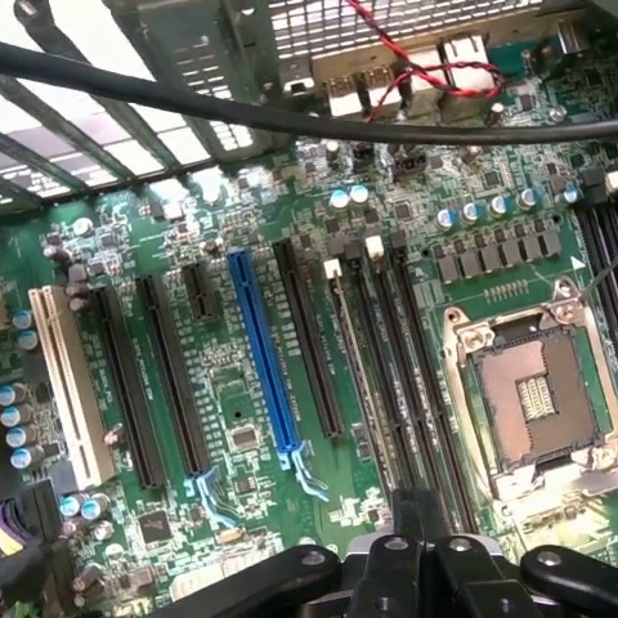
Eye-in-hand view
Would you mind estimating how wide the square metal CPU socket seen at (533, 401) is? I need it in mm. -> About 78 mm across.
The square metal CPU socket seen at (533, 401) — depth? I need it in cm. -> I'd say 24.1 cm.
